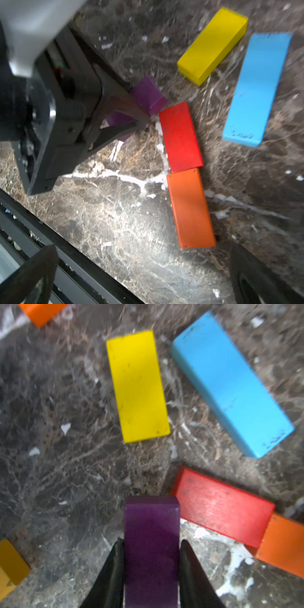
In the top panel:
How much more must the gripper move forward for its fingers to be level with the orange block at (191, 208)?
5.1 cm forward.

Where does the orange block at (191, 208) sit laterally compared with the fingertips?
Should be 4.3 cm to the right.

